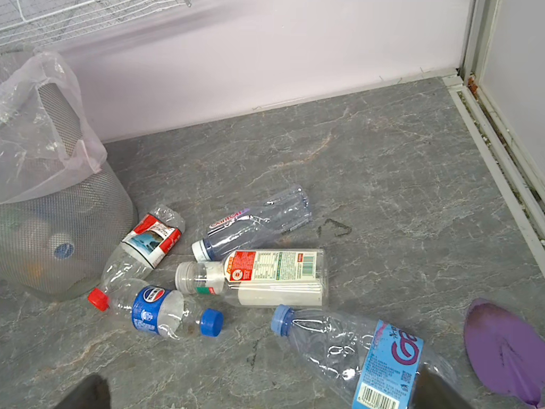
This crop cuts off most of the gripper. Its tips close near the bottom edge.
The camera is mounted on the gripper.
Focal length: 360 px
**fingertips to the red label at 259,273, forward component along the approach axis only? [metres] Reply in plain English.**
To be level with the red label at 259,273, the gripper must still advance 0.293 m.

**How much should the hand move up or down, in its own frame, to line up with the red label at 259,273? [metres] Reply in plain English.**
The up/down move of the end effector in its own frame that lines it up with the red label at 259,273 is 0.199 m down.

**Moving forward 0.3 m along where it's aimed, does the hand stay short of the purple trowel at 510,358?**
no

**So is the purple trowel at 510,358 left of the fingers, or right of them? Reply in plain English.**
To line up with the purple trowel at 510,358, the gripper must shift right.

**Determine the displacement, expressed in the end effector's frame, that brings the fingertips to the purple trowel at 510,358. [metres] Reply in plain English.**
In gripper coordinates, the offset from the fingertips to the purple trowel at 510,358 is 0.251 m to the right, 0.213 m down and 0.184 m forward.

